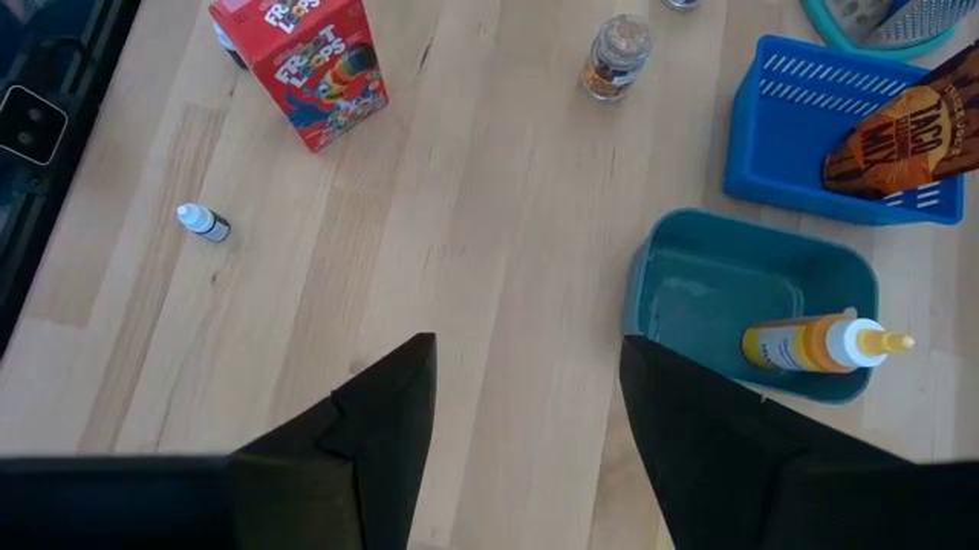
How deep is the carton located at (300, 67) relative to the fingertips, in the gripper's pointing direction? 21.7 cm
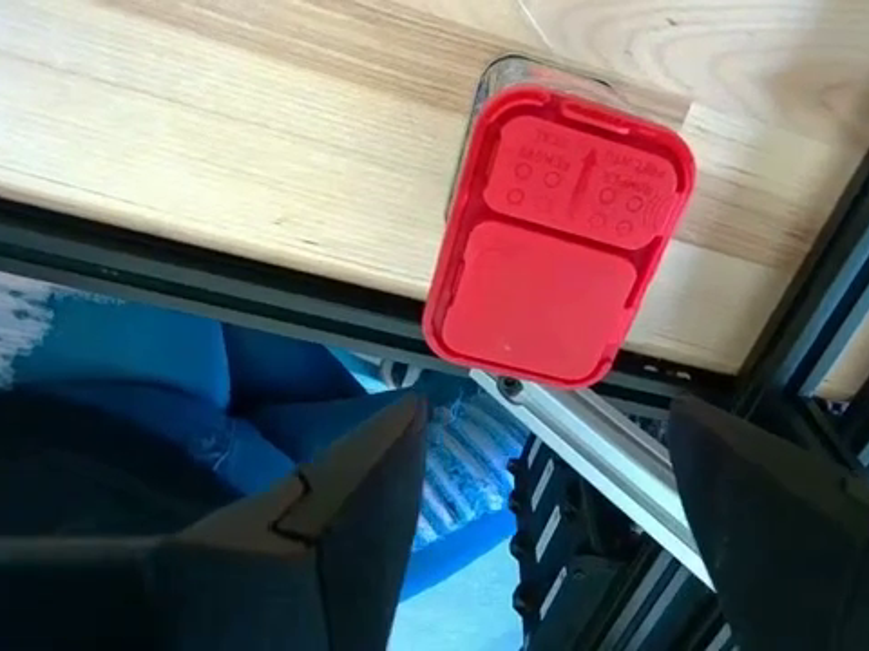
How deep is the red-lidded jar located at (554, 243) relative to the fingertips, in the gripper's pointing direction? 3.0 cm
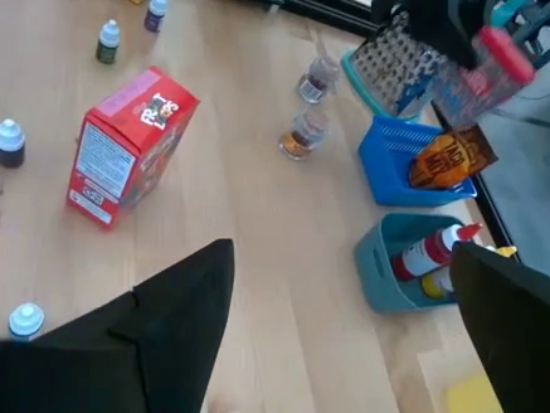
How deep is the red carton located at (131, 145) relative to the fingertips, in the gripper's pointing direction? 15.4 cm
